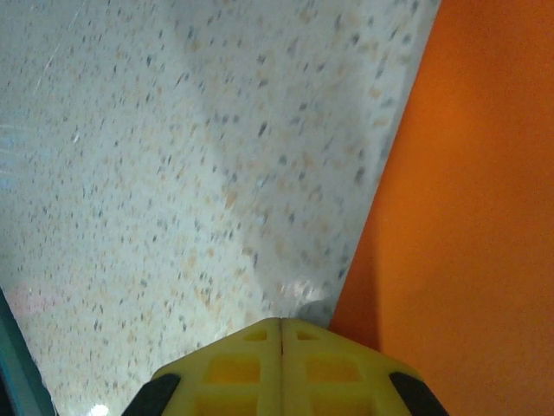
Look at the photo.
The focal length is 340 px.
In this image, the spot at pixel (100,148) is behind the spot at pixel (375,157) by roughly 81 mm.
The depth of the spot at pixel (31,174) is 219 mm.
Judging by eye, the spot at pixel (447,185) is 66 mm from the camera.
The camera depth at the spot at pixel (372,56) is 83 mm.
Between the spot at pixel (39,374) and the spot at pixel (503,105), the more distant from the lens is the spot at pixel (39,374).
The spot at pixel (503,105) and the spot at pixel (100,148) sit about 164 mm from each other.
